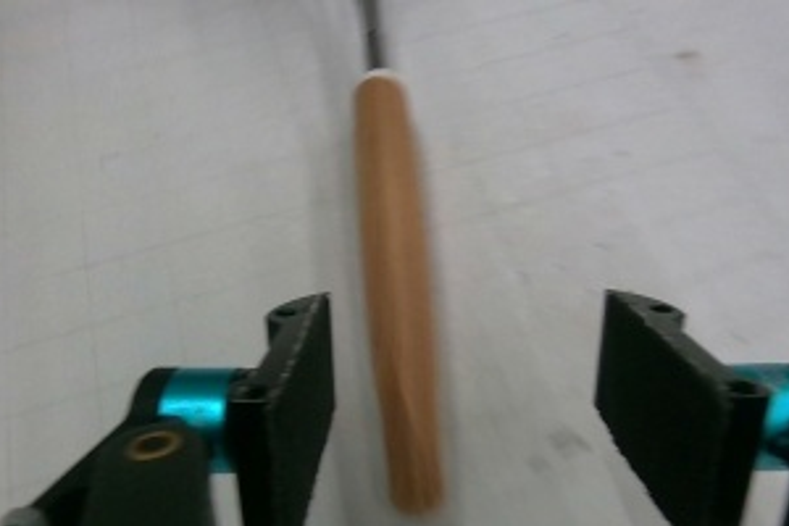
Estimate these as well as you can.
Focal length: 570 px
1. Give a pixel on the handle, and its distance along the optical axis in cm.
(x=398, y=303), 13.8 centimetres
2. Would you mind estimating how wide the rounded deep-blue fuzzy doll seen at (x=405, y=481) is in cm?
No rounded deep-blue fuzzy doll in this image.
